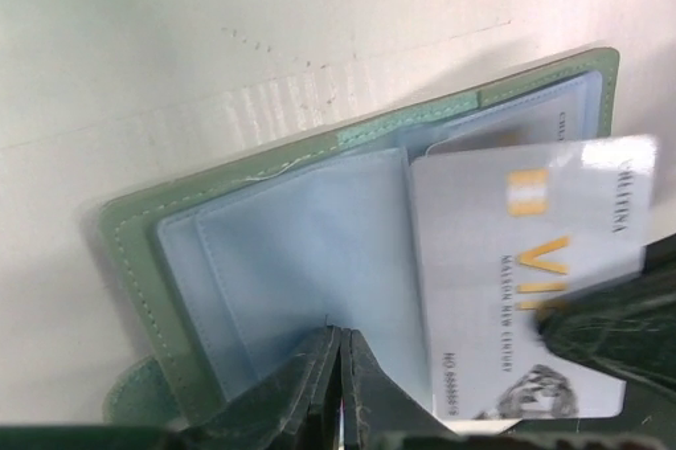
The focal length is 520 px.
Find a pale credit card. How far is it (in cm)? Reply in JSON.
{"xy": [523, 226], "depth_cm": 12.8}
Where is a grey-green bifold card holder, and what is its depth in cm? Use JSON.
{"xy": [266, 246], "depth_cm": 13.0}
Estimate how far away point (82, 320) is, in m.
0.116
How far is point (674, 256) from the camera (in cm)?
12.7
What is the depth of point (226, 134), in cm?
11.5
